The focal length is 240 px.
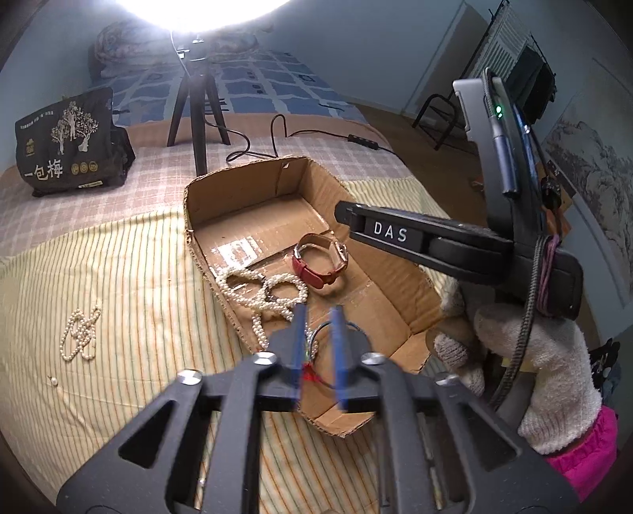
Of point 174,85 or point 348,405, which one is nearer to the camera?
point 348,405

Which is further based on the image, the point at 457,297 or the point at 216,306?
the point at 216,306

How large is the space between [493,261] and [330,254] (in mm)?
215

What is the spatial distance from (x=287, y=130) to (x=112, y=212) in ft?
1.163

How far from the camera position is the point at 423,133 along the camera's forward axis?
1.735m

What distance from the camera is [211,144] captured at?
0.364 m

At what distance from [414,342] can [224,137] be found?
0.414 metres

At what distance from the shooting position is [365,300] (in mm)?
263

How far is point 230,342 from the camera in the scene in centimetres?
20.2

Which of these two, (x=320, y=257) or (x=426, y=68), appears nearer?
(x=320, y=257)

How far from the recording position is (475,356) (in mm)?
105

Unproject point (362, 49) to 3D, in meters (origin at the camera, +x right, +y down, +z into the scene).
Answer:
(0.318, -1.414, 1.277)

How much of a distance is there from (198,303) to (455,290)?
8.52 inches

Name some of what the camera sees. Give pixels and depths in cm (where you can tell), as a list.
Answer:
- red-green charm (308, 373): 19.8 cm
- open cardboard box (245, 190): 27.3 cm
- small pearl bracelet (79, 332)
- red-strap watch (321, 259): 28.0 cm
- tripod (198, 111): 25.5 cm
- pearl necklace (265, 293)

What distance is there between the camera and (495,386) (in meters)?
0.094

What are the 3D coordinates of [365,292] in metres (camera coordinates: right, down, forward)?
(0.054, 0.048, 0.269)

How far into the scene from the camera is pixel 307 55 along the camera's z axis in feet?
4.081

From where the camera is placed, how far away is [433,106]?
65.29 inches
